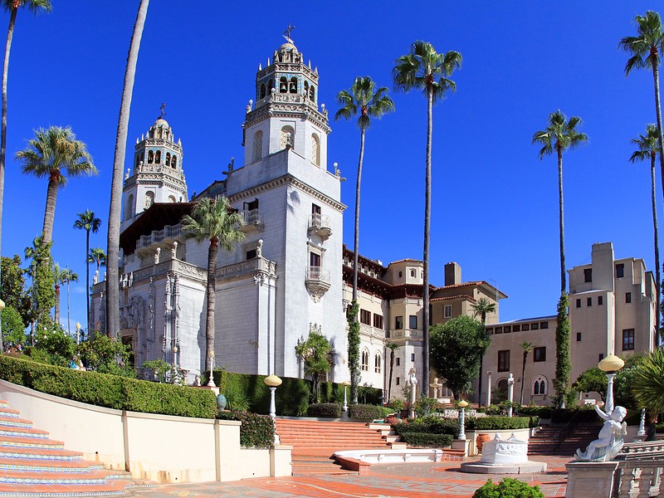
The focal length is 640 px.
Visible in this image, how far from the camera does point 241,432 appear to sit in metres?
20.7

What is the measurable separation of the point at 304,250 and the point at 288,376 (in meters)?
8.73

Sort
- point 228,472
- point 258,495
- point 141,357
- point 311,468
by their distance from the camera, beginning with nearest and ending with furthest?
point 258,495 < point 228,472 < point 311,468 < point 141,357

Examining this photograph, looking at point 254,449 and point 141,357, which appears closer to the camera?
point 254,449

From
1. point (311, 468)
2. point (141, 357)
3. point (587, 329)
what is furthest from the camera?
point (587, 329)

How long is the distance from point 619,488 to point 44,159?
85.4 ft

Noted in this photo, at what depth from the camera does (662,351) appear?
20.8 meters

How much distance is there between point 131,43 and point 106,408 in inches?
538

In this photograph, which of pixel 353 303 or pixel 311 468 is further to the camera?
pixel 353 303

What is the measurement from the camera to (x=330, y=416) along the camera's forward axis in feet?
121

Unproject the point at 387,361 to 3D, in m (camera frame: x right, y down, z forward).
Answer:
(5.20, 10.59, 59.88)

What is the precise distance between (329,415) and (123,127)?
21.4 metres

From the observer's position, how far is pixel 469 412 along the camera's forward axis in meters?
41.8

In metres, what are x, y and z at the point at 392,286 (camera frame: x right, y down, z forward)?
(5.87, 3.69, 62.06)

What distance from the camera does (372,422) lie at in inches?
1467

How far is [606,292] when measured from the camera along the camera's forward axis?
55156 millimetres

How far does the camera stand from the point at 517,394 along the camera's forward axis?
60.1 metres

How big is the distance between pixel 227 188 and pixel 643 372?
110ft

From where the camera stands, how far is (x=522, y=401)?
58.7m

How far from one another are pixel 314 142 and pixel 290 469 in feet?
97.5

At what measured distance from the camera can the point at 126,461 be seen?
1645cm

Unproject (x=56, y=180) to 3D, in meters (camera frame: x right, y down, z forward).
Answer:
(-12.48, -3.10, 28.75)

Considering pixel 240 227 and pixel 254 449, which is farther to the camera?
pixel 240 227
